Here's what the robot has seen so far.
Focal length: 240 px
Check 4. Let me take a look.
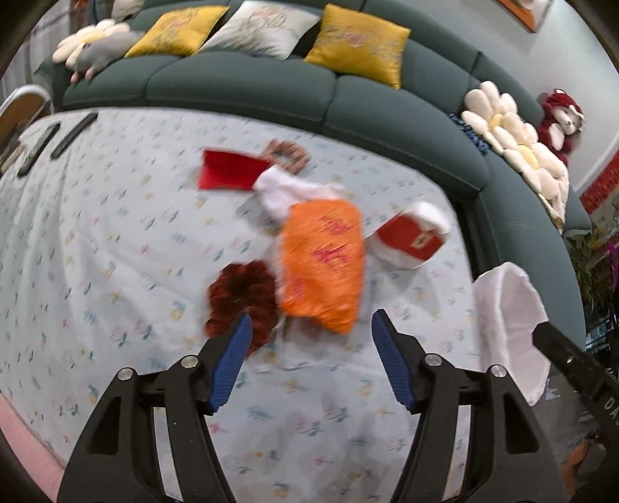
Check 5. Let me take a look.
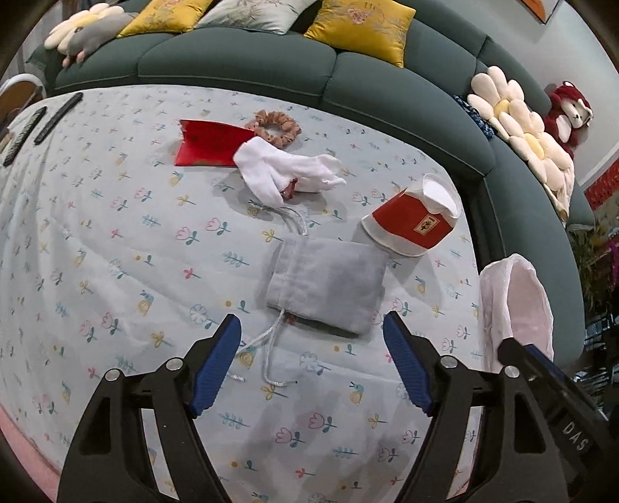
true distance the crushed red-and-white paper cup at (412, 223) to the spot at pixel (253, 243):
154 mm.
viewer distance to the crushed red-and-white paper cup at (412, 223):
218 mm.
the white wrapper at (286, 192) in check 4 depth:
262 mm.
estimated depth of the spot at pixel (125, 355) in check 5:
135 mm.
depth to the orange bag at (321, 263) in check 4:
204 mm.
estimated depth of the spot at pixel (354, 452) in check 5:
147 mm.
